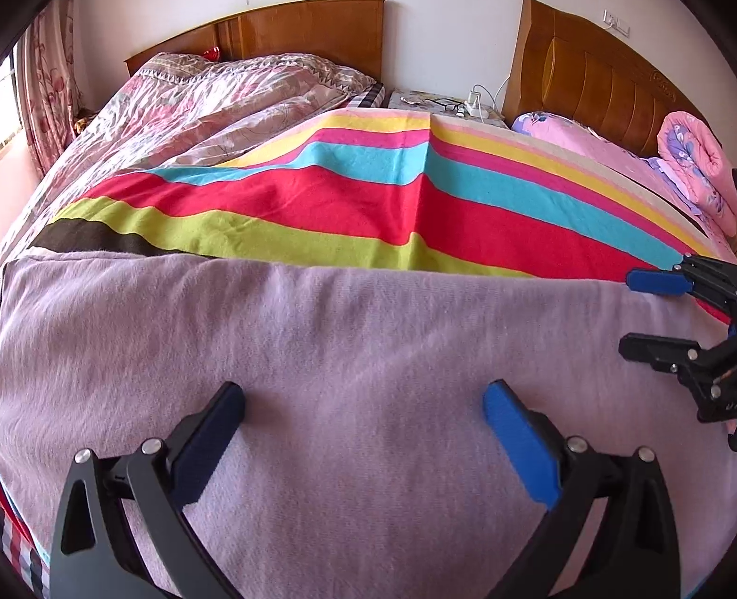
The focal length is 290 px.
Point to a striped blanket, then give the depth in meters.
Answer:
(366, 204), 0.190 meters

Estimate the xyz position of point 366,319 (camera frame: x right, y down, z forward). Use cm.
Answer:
(-0.1, 0.8, 11.8)

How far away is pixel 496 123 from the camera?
0.908 meters

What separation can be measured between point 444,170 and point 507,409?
203 mm

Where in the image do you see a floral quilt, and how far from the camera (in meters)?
(215, 101), 0.788 meters

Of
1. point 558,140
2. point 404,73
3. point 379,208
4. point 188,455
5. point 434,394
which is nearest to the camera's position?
point 188,455

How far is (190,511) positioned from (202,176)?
1.007 feet

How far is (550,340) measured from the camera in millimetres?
123

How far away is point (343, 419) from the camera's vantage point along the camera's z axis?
0.319 feet

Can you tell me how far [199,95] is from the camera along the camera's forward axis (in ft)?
2.632

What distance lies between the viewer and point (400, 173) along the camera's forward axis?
21.9 cm

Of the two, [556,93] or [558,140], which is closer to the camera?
[558,140]

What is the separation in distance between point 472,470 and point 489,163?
264mm

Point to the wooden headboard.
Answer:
(300, 35)

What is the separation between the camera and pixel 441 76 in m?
1.042

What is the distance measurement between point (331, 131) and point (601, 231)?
28.8cm

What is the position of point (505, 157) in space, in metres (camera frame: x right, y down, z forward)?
(0.146, -0.152, 0.260)

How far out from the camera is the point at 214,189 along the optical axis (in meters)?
0.222

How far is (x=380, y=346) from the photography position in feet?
0.372

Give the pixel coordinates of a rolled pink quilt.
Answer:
(697, 166)

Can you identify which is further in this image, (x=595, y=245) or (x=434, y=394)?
(x=595, y=245)

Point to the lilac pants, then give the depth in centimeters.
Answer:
(347, 350), 11.2 centimeters
